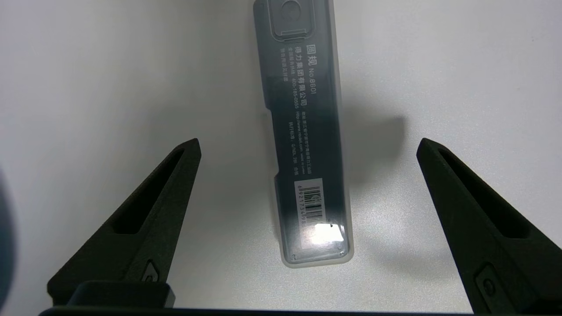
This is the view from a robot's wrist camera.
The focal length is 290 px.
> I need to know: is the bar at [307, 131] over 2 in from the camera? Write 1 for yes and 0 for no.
1
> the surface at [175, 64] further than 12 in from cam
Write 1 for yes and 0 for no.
0
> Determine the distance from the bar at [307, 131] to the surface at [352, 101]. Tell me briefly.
1.3 in
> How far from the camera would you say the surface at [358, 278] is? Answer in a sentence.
The camera is 6.3 in from the surface at [358, 278].
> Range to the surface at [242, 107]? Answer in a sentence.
The surface at [242, 107] sits about 5.6 in away.
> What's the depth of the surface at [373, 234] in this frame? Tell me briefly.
6.1 in from the camera.
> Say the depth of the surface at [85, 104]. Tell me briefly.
Depth: 5.6 in.
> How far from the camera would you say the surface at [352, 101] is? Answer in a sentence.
The camera is 5.6 in from the surface at [352, 101].
